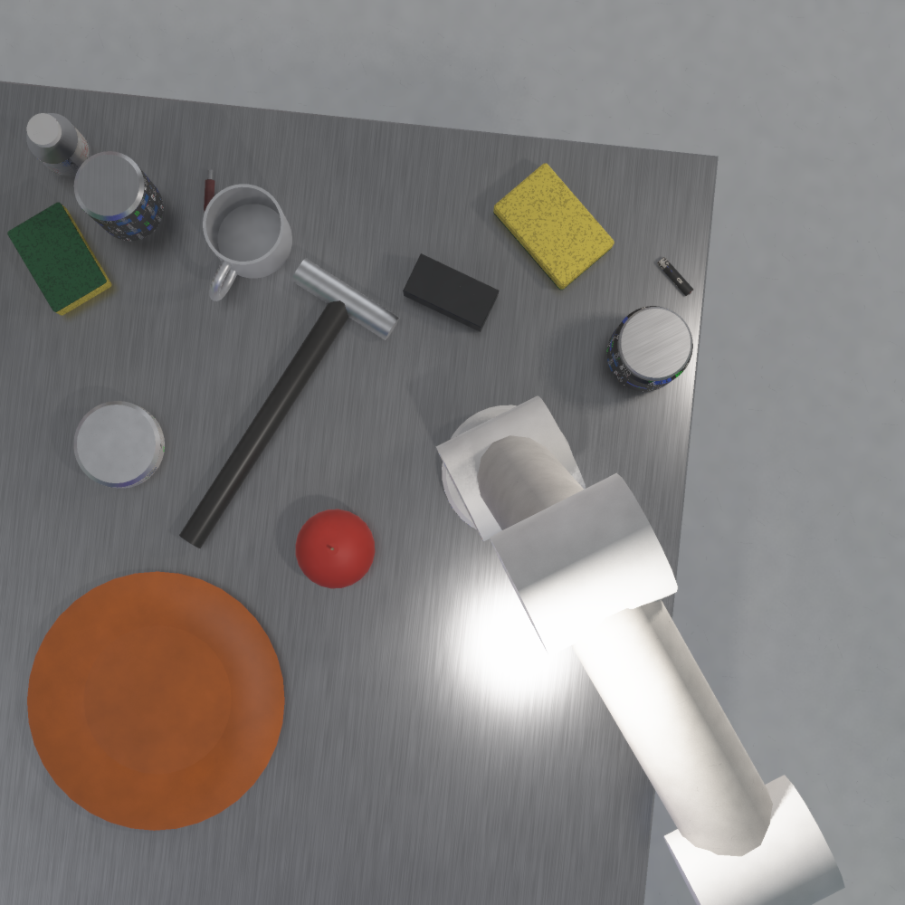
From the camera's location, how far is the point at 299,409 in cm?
180.4

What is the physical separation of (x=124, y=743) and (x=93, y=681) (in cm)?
6.9

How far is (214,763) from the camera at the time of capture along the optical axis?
1.779 meters

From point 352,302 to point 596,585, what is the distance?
1.868 ft

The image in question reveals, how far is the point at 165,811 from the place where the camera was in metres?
1.773

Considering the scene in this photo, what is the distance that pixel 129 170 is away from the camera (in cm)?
169.2

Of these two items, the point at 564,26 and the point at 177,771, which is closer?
the point at 177,771

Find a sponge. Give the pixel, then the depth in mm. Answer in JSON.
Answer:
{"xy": [553, 226], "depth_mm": 1783}

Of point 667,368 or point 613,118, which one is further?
point 613,118

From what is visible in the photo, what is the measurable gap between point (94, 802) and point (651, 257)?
76.9 centimetres

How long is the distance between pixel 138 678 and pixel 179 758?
8.9cm

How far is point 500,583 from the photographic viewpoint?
1.796m

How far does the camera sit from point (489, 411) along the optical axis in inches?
69.67

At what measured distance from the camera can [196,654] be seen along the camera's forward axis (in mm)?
1788

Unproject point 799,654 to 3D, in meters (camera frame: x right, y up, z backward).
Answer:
(0.494, -0.288, -2.579)

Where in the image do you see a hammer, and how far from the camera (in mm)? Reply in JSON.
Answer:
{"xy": [289, 387], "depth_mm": 1779}

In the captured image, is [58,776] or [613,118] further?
[613,118]

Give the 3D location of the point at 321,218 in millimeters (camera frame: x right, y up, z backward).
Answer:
(-131, 234, -1813)

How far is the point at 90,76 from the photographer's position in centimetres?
261.7
